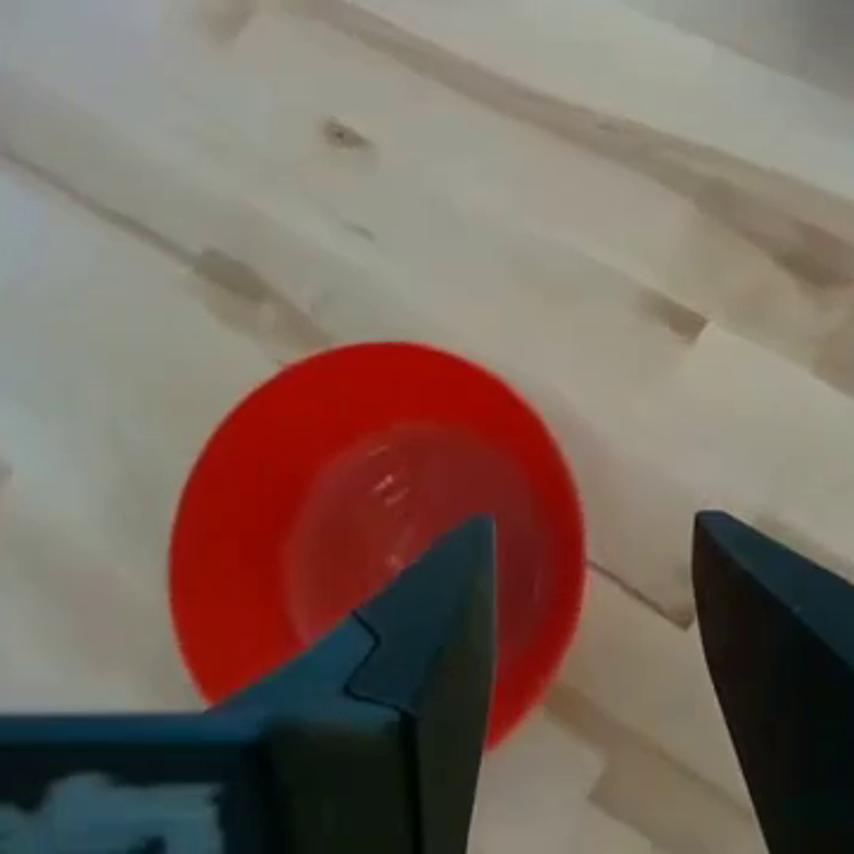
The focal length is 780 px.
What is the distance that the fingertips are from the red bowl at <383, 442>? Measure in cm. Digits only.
15.0

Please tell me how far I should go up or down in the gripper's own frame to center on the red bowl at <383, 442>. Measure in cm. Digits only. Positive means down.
3.7

